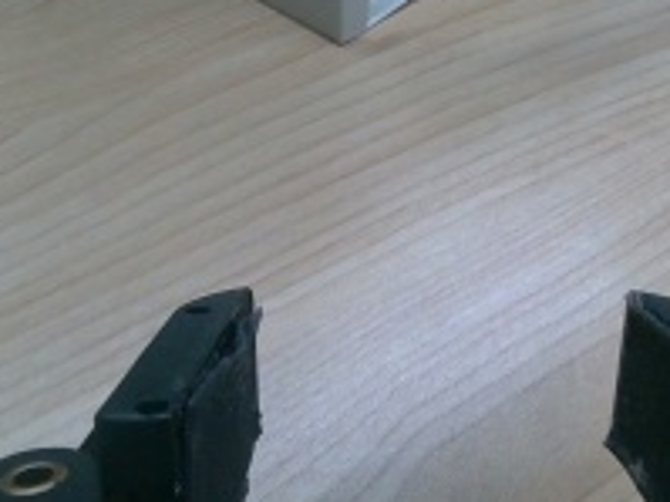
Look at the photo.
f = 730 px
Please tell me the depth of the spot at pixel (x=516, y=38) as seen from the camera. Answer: 20.6cm
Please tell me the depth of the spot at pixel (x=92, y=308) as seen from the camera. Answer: 14.5cm
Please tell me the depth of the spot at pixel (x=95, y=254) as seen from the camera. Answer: 15.4cm
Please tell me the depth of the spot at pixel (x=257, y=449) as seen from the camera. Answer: 12.5cm
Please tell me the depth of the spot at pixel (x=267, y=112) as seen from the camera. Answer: 18.4cm
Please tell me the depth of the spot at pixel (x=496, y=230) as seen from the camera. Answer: 15.9cm
